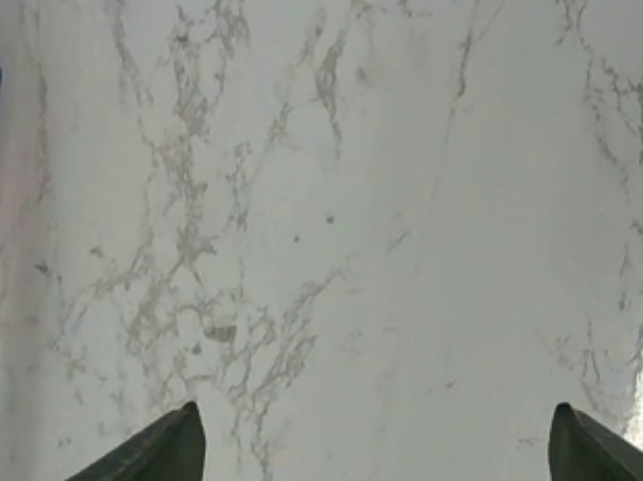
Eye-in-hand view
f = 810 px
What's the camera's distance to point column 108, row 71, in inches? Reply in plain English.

The distance between the lens and point column 108, row 71 is 19.4 in.

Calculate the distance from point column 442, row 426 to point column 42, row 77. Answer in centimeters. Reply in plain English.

Straight-line distance, point column 442, row 426 to point column 42, row 77: 37.5 cm.

